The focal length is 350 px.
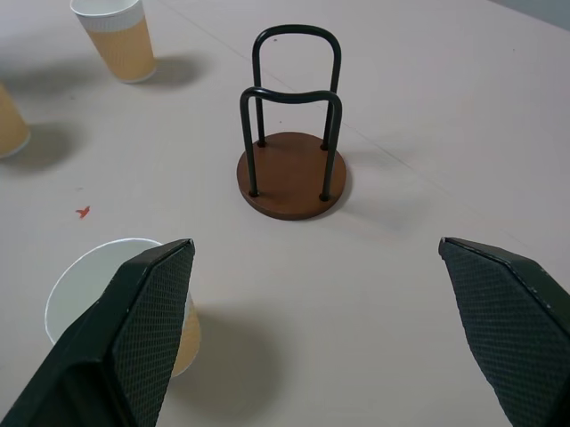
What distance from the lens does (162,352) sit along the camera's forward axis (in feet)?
0.252

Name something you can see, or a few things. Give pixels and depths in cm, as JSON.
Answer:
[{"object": "holder", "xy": [289, 173], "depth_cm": 32.7}]

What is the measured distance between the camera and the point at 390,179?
33.5 cm

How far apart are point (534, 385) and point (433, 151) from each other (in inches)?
12.85

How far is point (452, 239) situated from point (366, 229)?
20.5 centimetres

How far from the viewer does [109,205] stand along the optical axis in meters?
0.314

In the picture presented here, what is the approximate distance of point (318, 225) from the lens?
0.997ft

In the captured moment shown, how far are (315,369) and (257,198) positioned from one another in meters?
0.146

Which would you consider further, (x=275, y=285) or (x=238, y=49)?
(x=238, y=49)

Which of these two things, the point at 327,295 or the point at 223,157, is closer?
the point at 327,295

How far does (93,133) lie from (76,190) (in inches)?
3.07

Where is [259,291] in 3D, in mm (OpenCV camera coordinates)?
(-16, 59, 269)

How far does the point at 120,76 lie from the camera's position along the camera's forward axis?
413 millimetres

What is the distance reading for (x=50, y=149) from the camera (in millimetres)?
355

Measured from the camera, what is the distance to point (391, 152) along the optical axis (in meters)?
0.355

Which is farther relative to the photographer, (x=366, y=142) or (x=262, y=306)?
(x=366, y=142)

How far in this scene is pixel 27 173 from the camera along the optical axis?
33.6 cm

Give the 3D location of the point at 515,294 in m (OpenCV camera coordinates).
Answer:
(0.048, 0.016, 0.071)
